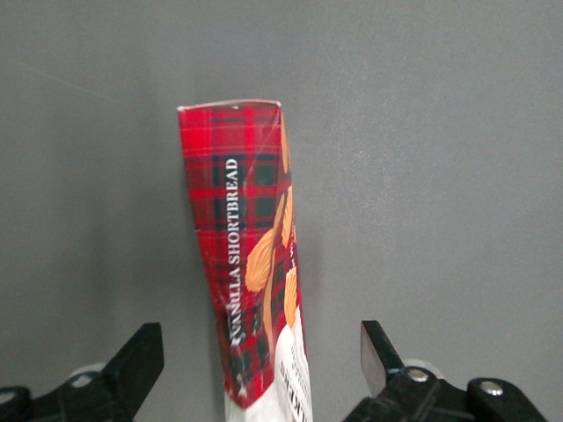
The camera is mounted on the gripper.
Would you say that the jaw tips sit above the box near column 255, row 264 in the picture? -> no
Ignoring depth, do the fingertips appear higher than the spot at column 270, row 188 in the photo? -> no
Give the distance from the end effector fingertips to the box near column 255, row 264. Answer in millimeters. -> 45 mm
